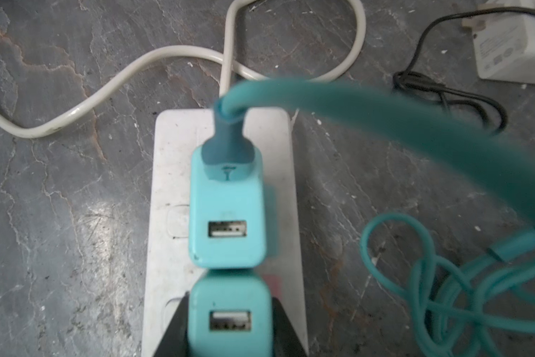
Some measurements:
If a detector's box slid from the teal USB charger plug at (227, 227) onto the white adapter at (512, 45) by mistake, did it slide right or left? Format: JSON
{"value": "right"}
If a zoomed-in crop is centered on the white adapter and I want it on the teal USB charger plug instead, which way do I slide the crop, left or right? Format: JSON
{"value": "left"}
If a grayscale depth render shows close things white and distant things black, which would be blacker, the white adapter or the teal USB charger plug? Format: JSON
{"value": "the white adapter"}
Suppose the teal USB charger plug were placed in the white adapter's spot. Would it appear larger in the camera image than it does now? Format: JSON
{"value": "no"}
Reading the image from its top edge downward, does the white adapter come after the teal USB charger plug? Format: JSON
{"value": "no"}
